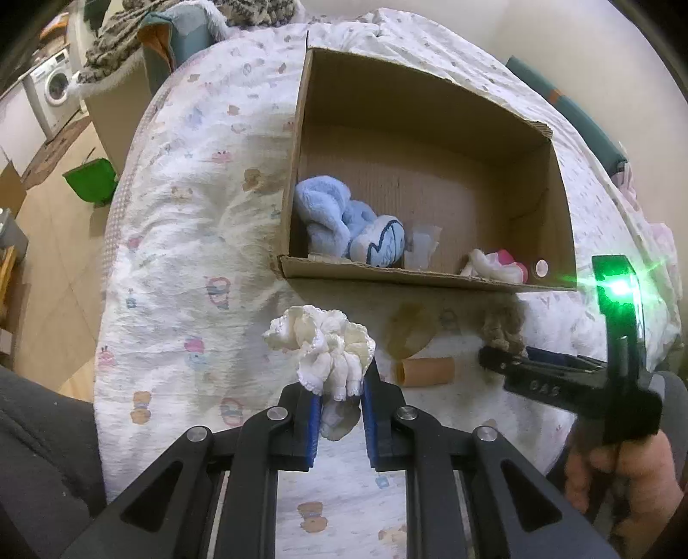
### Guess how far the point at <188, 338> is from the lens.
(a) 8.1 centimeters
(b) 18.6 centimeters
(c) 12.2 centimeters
(b)

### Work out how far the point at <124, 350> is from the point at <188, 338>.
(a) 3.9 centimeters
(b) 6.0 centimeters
(b)

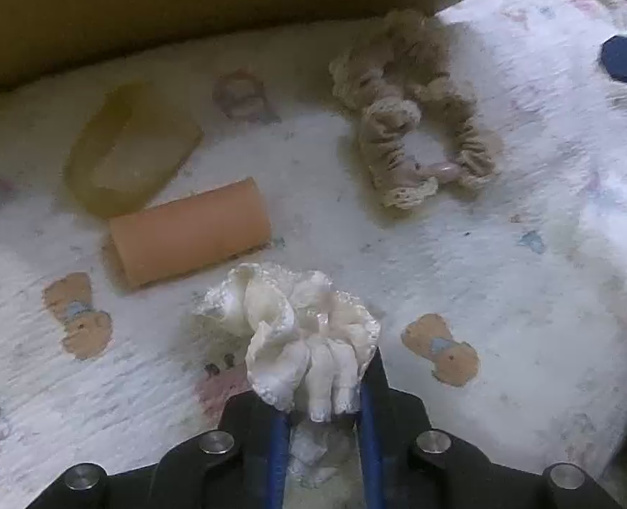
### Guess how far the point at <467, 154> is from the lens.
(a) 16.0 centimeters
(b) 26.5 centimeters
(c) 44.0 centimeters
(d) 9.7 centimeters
(a)

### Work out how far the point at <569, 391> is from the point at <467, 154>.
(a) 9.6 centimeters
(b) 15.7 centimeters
(a)

